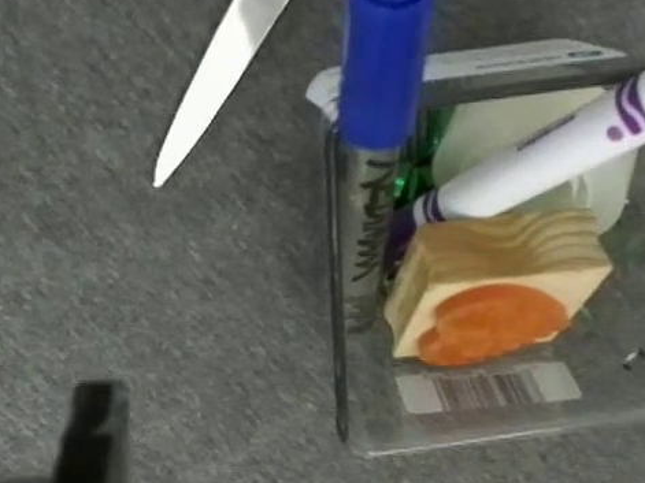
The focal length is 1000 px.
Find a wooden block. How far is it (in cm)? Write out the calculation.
Position in the image: (500, 274)
Edges: (384, 303), (609, 270)
Span in pixels = √((609 - 384)² + (303 - 270)²) = 227 px
Physical span ≈ 6.0 cm
Distance from the camera = focal length × physical span / span in pixels = 1000 × 6.0 / 227 = 26.4 cm
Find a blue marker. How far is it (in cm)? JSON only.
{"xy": [390, 0], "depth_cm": 18.1}
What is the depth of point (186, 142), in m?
0.319
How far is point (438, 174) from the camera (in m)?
0.272
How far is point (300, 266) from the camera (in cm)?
34.5
